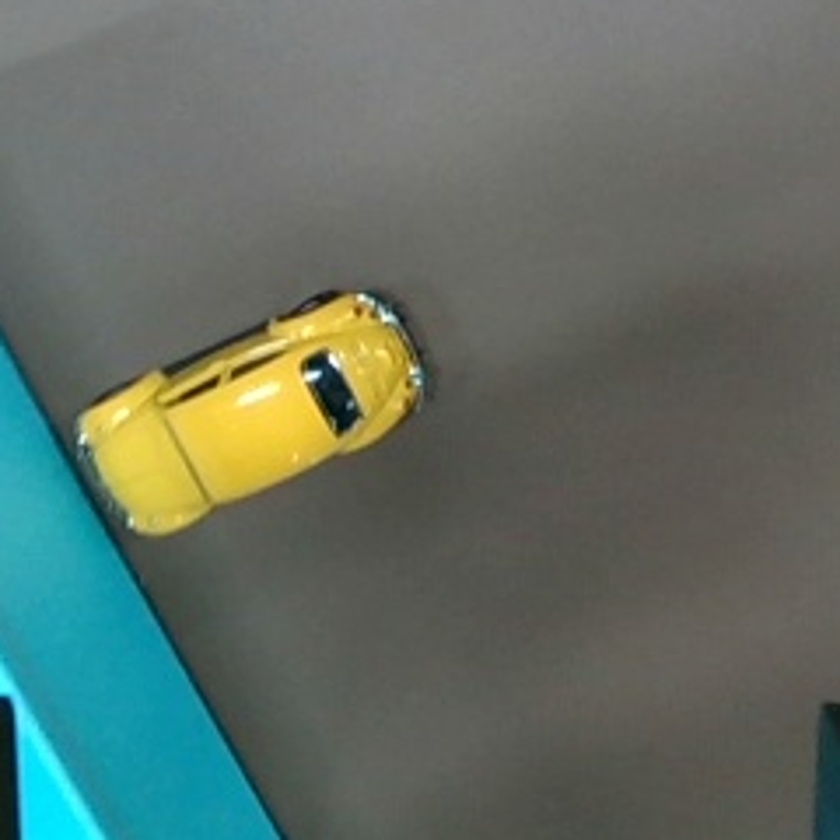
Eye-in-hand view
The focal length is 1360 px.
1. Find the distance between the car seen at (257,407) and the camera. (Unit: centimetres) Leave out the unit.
39.4
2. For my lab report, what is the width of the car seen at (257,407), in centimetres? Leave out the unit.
4.4
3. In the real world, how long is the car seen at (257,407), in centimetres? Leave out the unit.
10.2
